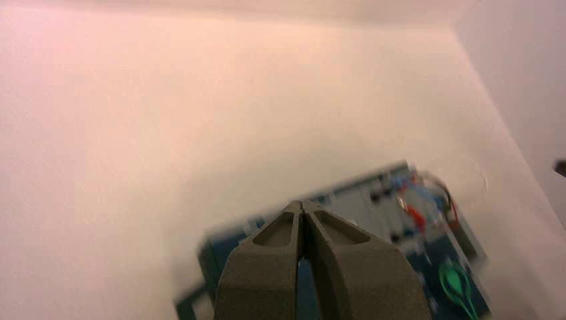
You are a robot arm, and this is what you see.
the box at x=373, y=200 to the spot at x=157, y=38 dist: 360 mm
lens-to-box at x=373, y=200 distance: 373 mm
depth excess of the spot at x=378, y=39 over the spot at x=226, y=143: 172 mm
